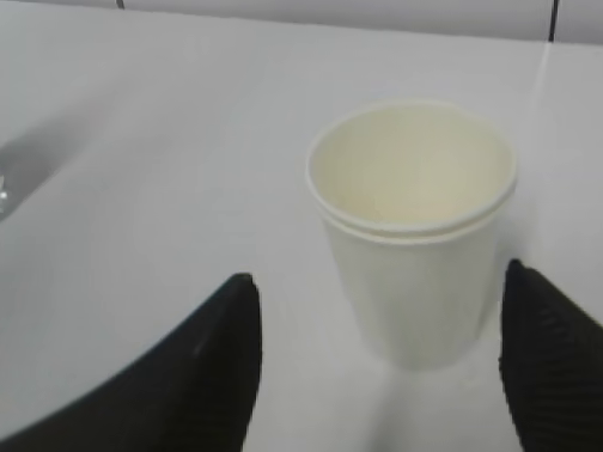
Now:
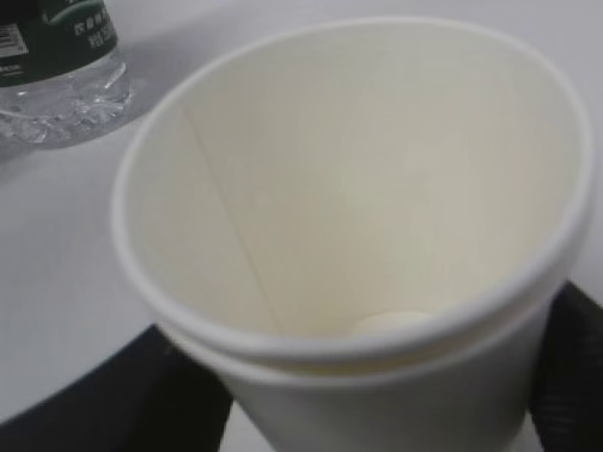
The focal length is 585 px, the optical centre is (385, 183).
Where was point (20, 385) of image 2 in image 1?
[7, 400]
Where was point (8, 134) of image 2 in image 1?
out of view
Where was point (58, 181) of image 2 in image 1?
out of view
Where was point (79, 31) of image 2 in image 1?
out of view
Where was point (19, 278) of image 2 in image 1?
out of view
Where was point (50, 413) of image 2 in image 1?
on the gripper
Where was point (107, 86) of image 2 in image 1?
out of view
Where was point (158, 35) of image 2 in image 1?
[7, 137]
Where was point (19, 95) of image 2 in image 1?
out of view
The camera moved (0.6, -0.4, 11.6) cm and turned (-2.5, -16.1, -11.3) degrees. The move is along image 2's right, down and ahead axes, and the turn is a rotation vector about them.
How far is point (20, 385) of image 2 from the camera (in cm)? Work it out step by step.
Same point in image 1: (7, 400)
Lens distortion: small
Corrected for the turn = (7, 400) rotated by (2.5, 16.1, 11.3) degrees = (184, 293)
Disparity in x = 184 − 20 = 164 px
Pixels from centre = 184 − 385 = -201 px
Depth = (focal length × move right − pixels from centre × move ahead) / disparity = (585 × 0.6 − (-201) × 11.6) / 164 = (351 − (-2331.6)) / 164 = 2682.6 / 164 = 16.4 cm
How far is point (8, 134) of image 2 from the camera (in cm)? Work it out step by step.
Same point in image 1: out of view, so can't triangulate
Estimated depth ≈ 24.0 cm
